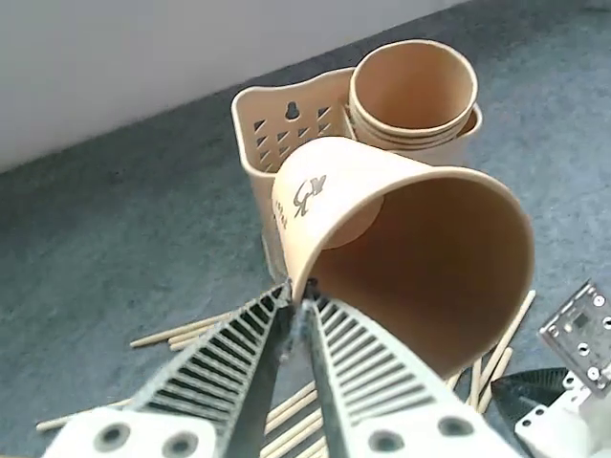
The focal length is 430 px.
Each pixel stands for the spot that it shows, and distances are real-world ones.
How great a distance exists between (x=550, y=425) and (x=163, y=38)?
0.451 meters

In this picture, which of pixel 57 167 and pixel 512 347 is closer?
pixel 512 347

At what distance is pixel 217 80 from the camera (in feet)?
1.643

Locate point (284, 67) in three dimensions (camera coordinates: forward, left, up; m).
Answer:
(0.527, 0.026, 0.197)

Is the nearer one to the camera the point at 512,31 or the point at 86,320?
the point at 86,320

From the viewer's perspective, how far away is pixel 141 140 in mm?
473

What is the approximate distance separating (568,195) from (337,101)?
268 mm

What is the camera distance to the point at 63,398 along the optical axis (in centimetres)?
34.0

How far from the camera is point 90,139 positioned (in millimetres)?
477

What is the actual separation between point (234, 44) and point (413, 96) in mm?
261

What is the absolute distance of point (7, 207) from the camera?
1.424ft

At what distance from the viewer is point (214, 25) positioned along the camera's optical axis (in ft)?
1.467

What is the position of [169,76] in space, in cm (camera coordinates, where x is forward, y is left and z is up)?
(46.9, 14.7, 16.5)

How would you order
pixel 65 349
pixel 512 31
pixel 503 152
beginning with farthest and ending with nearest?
pixel 512 31 → pixel 503 152 → pixel 65 349

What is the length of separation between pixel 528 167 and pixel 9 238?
1.693 feet

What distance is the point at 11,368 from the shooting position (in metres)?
0.353

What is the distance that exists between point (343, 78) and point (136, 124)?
0.961ft

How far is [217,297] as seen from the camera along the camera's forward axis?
1.243 ft

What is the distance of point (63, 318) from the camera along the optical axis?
374mm

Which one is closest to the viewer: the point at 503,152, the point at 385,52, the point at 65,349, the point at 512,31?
the point at 385,52

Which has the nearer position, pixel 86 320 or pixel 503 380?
pixel 503 380

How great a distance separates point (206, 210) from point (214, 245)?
0.041m

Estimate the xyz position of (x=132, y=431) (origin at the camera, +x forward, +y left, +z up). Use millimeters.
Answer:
(74, 29, -34)
